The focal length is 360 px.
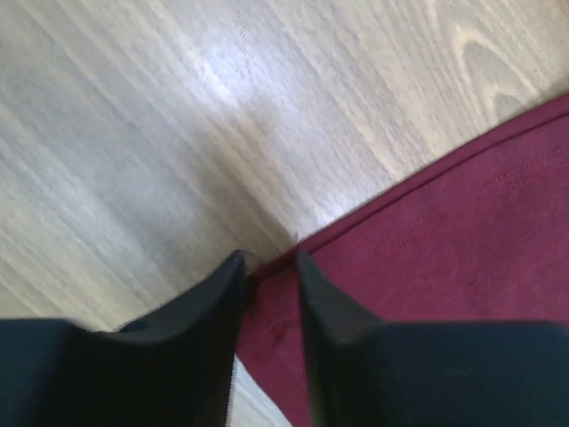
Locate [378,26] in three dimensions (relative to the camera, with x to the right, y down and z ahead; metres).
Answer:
(0.037, -0.073, 0.141)

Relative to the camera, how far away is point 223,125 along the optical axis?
140mm

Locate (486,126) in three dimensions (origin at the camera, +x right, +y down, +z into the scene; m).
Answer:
(0.088, -0.038, 0.157)

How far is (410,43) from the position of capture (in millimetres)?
144

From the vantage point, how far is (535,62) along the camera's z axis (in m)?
0.153

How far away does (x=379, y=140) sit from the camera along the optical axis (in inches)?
5.92

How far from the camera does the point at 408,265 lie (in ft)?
0.536

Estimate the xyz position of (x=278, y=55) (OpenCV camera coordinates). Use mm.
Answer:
(-2, -60, 138)

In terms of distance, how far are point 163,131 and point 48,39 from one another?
0.049m

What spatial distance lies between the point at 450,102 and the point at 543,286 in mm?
105

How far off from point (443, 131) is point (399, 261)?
2.33 inches

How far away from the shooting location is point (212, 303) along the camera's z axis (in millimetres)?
91

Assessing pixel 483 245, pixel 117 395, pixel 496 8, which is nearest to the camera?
pixel 117 395

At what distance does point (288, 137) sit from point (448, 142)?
0.229 feet

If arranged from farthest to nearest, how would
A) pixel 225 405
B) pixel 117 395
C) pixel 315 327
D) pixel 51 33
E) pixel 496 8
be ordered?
pixel 496 8 → pixel 51 33 → pixel 225 405 → pixel 315 327 → pixel 117 395

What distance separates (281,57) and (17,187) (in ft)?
0.364

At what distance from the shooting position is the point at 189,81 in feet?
0.444

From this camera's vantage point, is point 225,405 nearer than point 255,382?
Yes

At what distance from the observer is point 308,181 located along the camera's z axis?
0.492ft

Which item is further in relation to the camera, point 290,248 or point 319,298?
point 290,248

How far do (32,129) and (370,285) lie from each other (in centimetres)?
14.9

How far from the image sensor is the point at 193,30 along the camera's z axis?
0.132 metres

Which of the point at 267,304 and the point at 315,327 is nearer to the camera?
the point at 315,327
